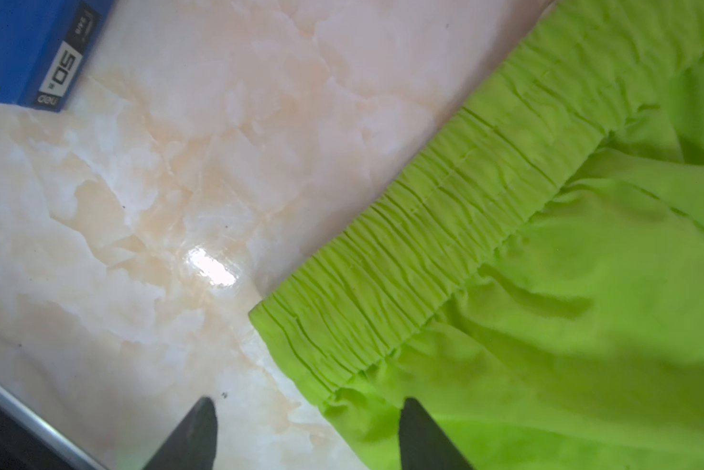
If a divider were set up midway between the gathered waistband at <429, 255> and the blue stapler at <12, 26>, which compartment would the blue stapler at <12, 26> end up in, from the camera's view: left or right?
[A] right [B] left
[B] left
If the arms must not cross, with one working from the image's left and the other from its right, which object goes to the right arm, the gathered waistband at <429, 255> or the blue stapler at <12, 26>?
[A] the blue stapler [B] the gathered waistband
[B] the gathered waistband
